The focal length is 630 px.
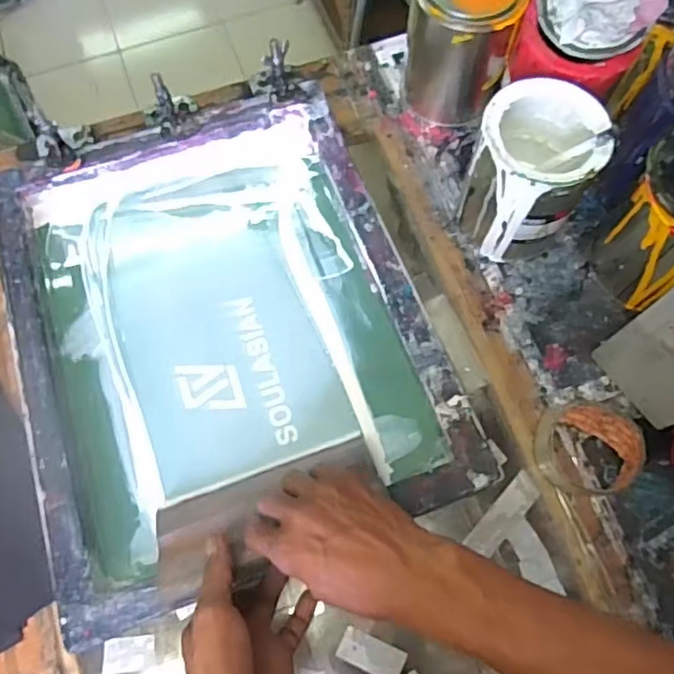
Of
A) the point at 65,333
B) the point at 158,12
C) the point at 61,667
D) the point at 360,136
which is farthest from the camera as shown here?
the point at 158,12

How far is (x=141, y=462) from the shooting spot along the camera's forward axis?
55.4 centimetres

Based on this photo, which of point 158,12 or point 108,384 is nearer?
point 108,384

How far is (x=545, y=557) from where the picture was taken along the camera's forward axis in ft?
1.787

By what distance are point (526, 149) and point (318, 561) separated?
1.480 feet

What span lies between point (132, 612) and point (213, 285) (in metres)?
0.293

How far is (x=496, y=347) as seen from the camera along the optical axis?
61.3 cm

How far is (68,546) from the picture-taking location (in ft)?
1.641

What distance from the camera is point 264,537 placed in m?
0.418

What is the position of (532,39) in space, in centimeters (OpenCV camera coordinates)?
(17.9, -27.2, 56.0)

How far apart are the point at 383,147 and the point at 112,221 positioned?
297mm

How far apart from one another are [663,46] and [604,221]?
0.171 m

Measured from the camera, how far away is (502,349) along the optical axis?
611mm

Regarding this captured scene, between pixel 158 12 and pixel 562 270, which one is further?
pixel 158 12

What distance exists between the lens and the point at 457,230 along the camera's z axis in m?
0.652

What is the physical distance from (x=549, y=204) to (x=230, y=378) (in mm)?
322

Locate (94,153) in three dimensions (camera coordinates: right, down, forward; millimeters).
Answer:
(-248, -188, 645)

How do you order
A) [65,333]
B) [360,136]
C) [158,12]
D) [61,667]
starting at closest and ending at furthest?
[61,667]
[65,333]
[360,136]
[158,12]

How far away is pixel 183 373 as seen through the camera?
0.584m

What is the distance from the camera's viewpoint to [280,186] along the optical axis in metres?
0.659

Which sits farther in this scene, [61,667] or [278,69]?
[278,69]

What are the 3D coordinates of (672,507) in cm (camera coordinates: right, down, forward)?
(30.2, 15.3, 55.9)

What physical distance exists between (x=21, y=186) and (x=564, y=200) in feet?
1.718
